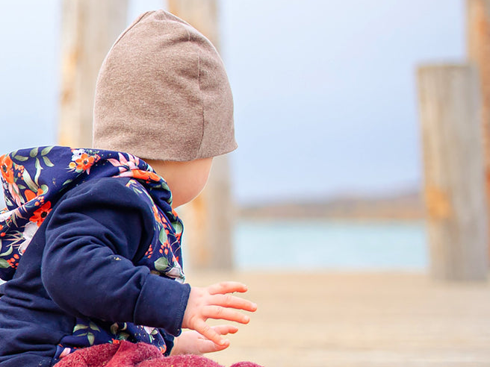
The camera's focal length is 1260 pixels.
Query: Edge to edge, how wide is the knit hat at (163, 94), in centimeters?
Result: 15.8 cm
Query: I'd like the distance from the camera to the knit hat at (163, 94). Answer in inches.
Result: 54.3 in
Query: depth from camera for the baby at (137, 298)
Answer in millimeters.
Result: 1213 mm
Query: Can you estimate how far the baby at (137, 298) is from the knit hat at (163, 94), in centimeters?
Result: 27.5 cm
